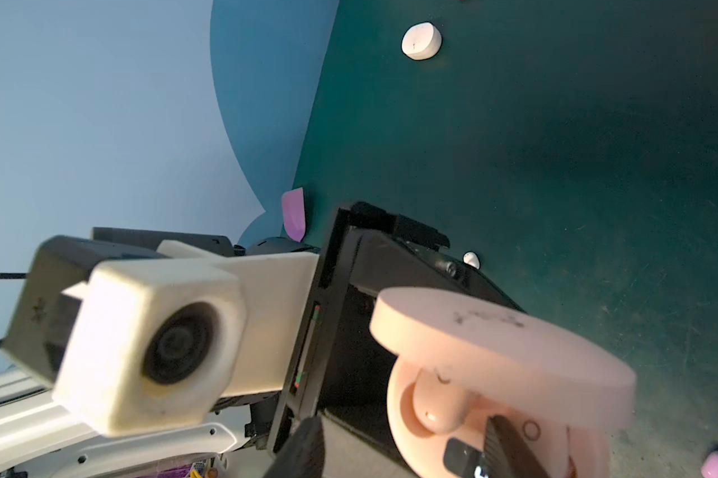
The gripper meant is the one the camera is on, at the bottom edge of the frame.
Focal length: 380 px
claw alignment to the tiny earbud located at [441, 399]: Right 1 centimeter; up 0 centimeters.
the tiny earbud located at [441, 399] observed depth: 10 centimeters.
